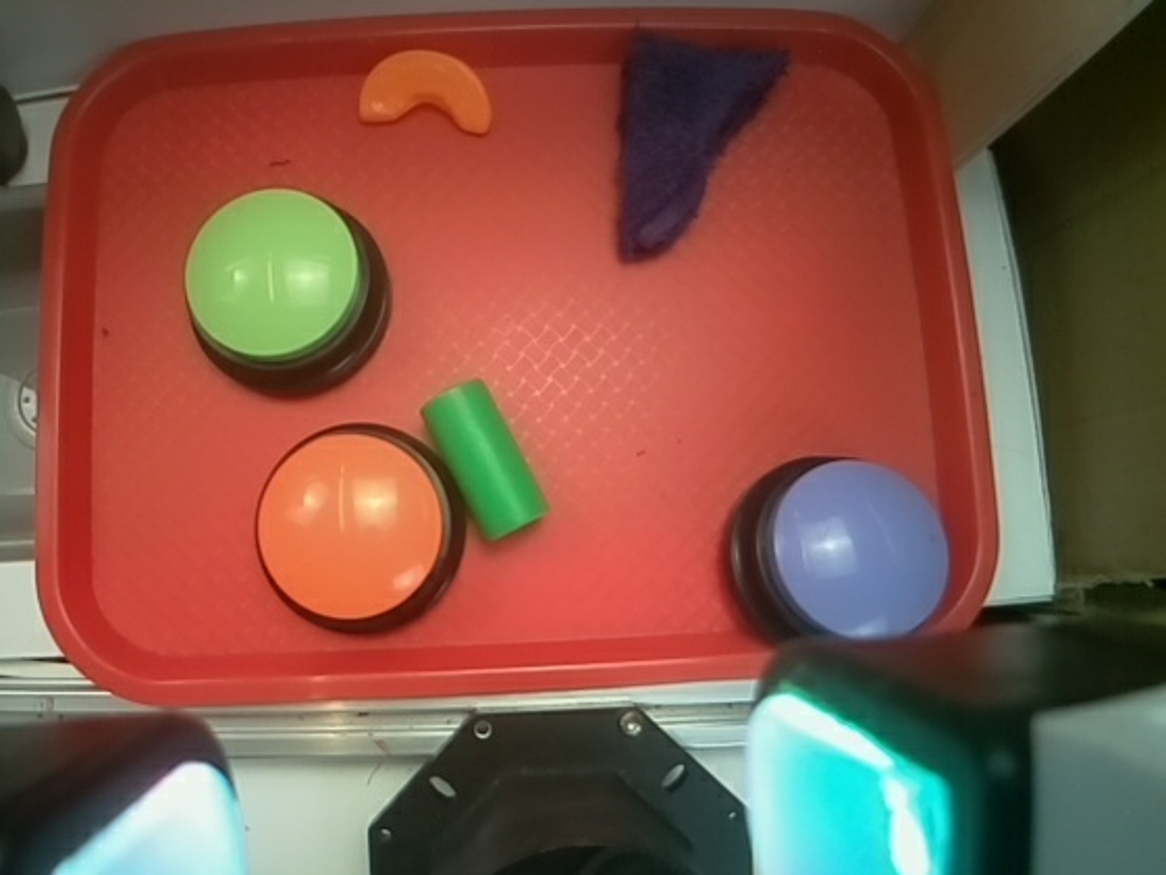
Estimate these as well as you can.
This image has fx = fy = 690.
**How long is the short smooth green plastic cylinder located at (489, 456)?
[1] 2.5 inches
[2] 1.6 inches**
1

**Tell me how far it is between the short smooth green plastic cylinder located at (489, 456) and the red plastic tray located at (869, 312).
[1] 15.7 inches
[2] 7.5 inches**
2

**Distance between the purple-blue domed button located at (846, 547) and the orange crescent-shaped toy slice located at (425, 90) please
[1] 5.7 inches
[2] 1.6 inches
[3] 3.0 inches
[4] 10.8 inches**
4

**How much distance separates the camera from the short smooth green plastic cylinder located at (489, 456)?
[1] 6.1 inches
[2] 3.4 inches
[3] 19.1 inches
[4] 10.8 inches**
4

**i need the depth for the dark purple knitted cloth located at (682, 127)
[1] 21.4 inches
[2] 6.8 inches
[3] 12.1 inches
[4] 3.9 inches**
3

